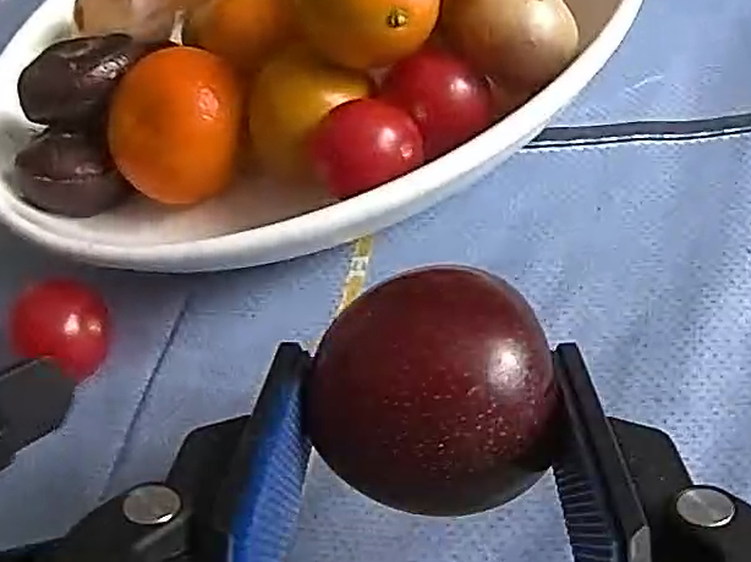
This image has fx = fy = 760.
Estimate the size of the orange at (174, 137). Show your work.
True span ≈ 4.6 cm
Endpoints: (174, 47), (174, 204)
Apparent span = 204 - 47 = 157 px
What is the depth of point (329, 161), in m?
0.18
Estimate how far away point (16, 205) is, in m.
0.21
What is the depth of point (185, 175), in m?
0.21
